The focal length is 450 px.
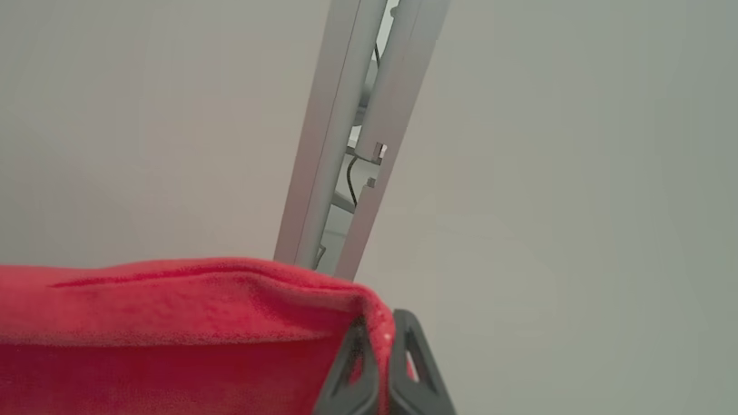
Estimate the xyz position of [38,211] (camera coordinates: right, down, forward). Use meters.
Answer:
(-0.289, 0.003, 0.393)

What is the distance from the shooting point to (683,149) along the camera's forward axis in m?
0.315

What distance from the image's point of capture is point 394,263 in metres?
0.384

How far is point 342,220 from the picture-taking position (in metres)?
0.383

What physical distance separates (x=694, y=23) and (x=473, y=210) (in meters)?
0.189

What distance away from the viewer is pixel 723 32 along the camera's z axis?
293 mm

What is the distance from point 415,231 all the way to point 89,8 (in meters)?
0.296

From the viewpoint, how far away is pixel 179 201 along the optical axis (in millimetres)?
379

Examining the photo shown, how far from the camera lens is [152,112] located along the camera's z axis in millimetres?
360

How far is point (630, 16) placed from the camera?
0.303 m

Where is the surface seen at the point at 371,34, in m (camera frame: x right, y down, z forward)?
(0.002, -0.126, 0.342)

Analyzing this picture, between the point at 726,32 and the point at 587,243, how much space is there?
0.540ft

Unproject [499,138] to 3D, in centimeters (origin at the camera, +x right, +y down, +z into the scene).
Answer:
(9.8, -5.1, 34.1)

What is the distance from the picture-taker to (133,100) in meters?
0.358

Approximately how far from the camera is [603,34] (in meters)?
0.310

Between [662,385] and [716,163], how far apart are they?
18.9 cm

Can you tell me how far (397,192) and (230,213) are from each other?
0.461 feet

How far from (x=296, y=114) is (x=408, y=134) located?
3.45 inches
